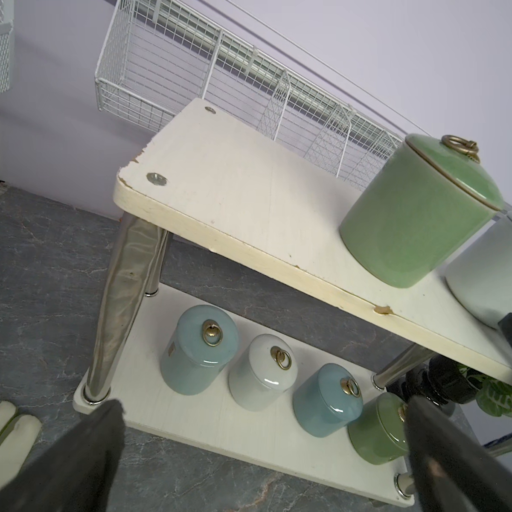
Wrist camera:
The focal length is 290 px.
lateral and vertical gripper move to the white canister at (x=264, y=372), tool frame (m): 0.008 right and 0.204 down
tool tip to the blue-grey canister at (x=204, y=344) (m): 0.257
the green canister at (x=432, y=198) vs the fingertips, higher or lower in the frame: higher
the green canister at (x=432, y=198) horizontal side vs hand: right
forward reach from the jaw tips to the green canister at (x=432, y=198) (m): 0.118
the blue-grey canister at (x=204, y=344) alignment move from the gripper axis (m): 0.063 left and 0.155 down
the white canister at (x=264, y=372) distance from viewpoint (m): 0.365
